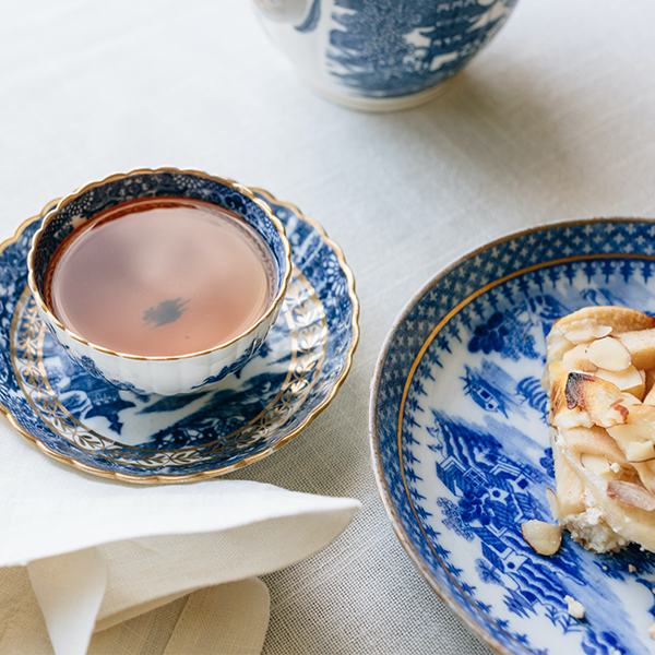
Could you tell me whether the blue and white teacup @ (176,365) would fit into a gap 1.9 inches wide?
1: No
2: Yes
1: No
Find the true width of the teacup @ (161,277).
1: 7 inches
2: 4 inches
2: 4 inches
